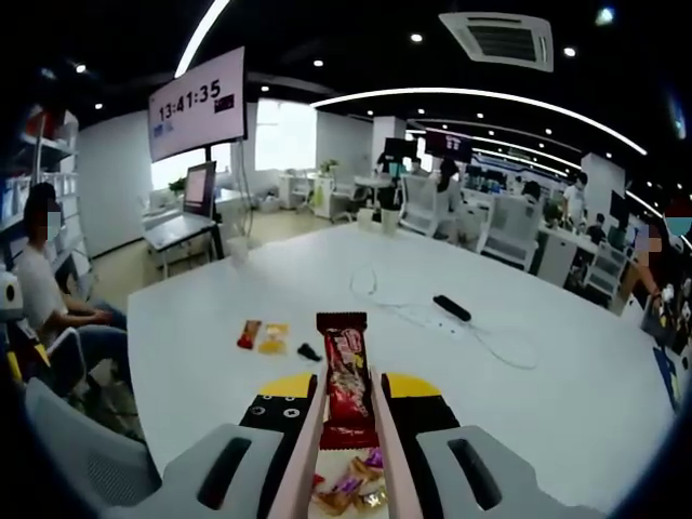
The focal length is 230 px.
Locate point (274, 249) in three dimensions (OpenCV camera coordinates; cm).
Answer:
(-28.6, -7.2, 83.3)

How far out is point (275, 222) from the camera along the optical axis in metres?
3.904

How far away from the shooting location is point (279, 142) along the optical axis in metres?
4.480

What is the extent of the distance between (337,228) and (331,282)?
0.506 metres

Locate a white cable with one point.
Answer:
(372, 283)

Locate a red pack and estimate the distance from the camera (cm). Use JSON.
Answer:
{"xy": [250, 333], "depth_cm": 41.3}

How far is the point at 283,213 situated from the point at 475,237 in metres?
3.598

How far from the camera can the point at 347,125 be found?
541.7 cm

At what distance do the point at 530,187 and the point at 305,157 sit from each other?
485.3cm

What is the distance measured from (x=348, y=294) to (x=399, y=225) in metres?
1.784

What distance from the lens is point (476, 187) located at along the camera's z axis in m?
4.933

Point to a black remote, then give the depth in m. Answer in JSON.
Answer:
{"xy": [452, 307], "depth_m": 0.525}

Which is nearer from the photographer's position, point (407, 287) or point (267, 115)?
point (407, 287)

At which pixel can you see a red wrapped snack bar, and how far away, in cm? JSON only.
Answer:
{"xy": [346, 373], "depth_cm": 12.6}

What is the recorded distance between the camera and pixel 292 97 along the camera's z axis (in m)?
4.084

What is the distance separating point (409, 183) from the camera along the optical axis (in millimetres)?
2033

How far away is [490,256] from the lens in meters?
1.678

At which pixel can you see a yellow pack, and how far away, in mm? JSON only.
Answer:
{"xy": [273, 338], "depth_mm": 402}

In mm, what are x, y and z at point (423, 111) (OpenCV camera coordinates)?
(1820, -3877, 4507)

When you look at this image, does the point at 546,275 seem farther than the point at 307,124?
No

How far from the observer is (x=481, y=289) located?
2.085 ft

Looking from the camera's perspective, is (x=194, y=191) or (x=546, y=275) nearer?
(x=194, y=191)
